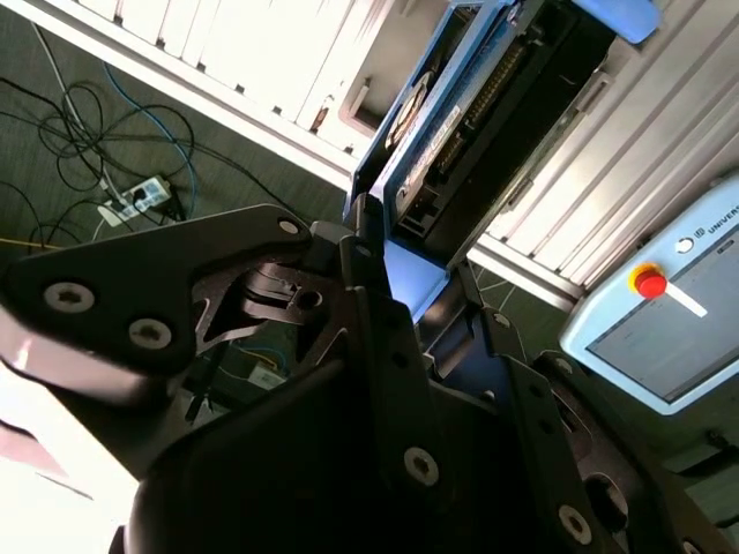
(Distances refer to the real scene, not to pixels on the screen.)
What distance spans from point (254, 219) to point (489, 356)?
6.5 cm

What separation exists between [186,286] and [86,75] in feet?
4.807

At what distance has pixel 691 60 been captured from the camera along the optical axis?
16.42 inches

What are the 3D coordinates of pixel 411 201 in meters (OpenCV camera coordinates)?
(0.014, -0.023, 0.142)

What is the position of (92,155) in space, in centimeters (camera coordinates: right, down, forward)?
(-81.1, -35.2, 133.4)

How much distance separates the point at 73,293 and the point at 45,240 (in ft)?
5.646

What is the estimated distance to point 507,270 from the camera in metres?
0.535

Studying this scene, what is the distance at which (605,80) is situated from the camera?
1.308 feet

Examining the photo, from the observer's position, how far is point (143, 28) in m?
0.414

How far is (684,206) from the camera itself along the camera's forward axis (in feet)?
1.595

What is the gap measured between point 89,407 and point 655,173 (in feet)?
1.784

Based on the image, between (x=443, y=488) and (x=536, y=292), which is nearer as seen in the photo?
(x=443, y=488)

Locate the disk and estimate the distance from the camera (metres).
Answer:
(445, 115), 0.143 metres

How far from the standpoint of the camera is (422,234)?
145 mm

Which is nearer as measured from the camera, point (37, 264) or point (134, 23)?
point (37, 264)

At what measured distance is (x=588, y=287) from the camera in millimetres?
543

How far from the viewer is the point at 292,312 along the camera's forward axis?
0.113m

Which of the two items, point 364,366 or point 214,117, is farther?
point 214,117
